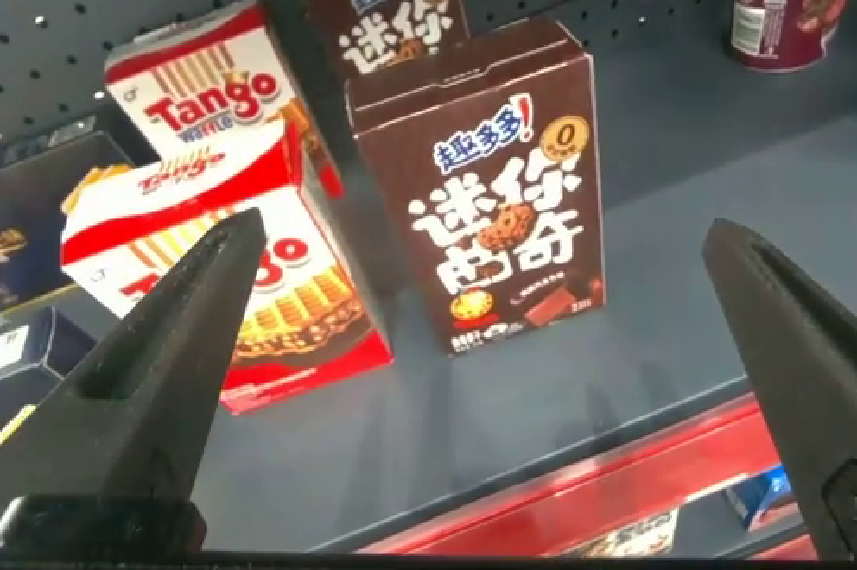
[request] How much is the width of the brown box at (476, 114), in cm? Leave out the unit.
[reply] 8.8
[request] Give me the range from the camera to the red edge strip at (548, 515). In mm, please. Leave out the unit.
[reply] 262
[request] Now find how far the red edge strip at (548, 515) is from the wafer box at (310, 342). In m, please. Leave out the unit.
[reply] 0.142
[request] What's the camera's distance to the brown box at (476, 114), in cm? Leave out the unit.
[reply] 20.5
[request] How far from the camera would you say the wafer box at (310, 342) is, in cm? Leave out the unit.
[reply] 28.7
